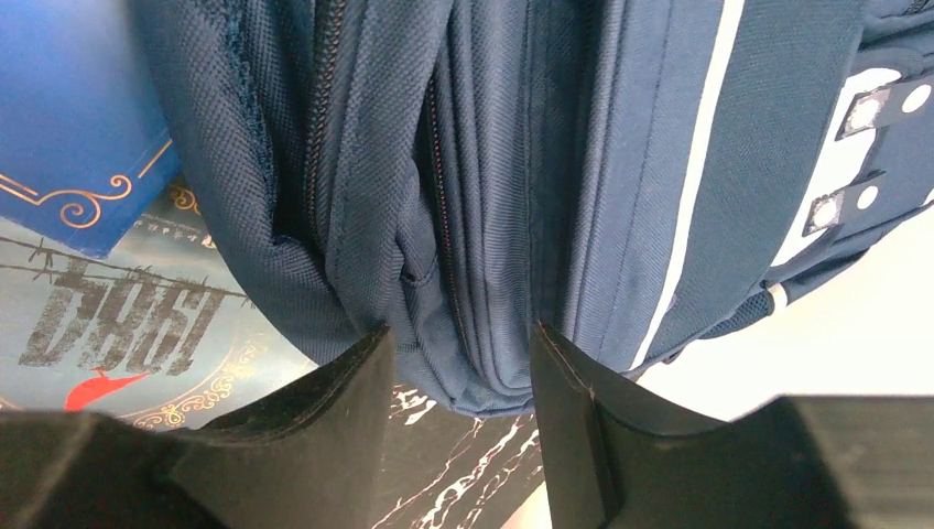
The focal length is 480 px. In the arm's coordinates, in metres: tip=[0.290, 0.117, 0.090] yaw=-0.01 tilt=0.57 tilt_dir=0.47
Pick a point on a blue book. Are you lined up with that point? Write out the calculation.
Blue book: pixel (88, 159)
Spot straight below the gripper: (442, 307)
Gap right in the image: about -0.079 m
Gap up in the image: about 0.058 m
Image right, in the arm's axes = (cos(yaw), sin(yaw)) = (cos(-0.01), sin(-0.01)) = (1.000, -0.010)
Image up, in the arm's axes = (-sin(yaw), cos(yaw)) = (0.010, 1.000)
Move = gap right * image right + gap up * image up = -0.079 * (1.000, -0.010) + 0.058 * (0.010, 1.000) = (-0.078, 0.059) m
New position = tip + move = (0.290, 0.117) + (-0.078, 0.059) = (0.212, 0.176) m
Length of the move = sqrt((-0.078)^2 + 0.059^2) = 0.098 m
Lined up (within 0.02 m)? 0.098 >= 0.02, so no
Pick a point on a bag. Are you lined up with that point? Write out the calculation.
Bag: pixel (608, 168)
Spot straight below the gripper: (442, 307)
Gap right in the image: about 0.044 m
Gap up in the image: about 0.047 m
Image right, in the arm's axes = (cos(yaw), sin(yaw)) = (cos(-0.01), sin(-0.01)) = (1.000, -0.010)
Image up, in the arm's axes = (-sin(yaw), cos(yaw)) = (0.010, 1.000)
Move = gap right * image right + gap up * image up = 0.044 * (1.000, -0.010) + 0.047 * (0.010, 1.000) = (0.044, 0.047) m
New position = tip + move = (0.290, 0.117) + (0.044, 0.047) = (0.334, 0.164) m
Length of the move = sqrt(0.044^2 + 0.047^2) = 0.064 m
Lined up (within 0.02 m)? 0.064 >= 0.02, so no
